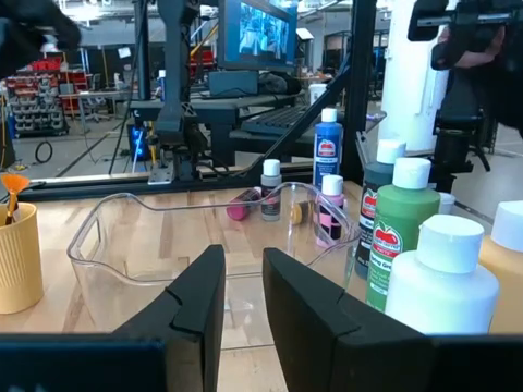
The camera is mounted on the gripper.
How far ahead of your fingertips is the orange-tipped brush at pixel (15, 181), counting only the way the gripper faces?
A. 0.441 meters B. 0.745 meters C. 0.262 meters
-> C
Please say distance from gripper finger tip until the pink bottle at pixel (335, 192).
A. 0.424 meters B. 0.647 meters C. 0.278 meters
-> A
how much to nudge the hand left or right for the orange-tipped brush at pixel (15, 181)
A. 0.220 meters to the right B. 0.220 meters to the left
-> B
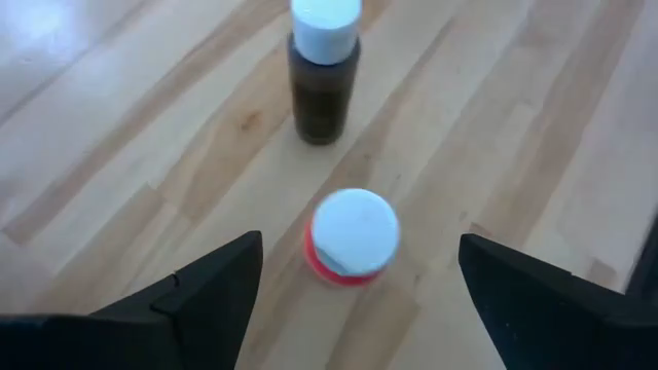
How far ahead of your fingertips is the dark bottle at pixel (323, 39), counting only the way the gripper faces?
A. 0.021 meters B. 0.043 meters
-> B
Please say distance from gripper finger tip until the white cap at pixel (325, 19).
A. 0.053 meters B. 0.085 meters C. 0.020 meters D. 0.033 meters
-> B
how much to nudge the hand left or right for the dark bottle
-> 0.014 meters to the left
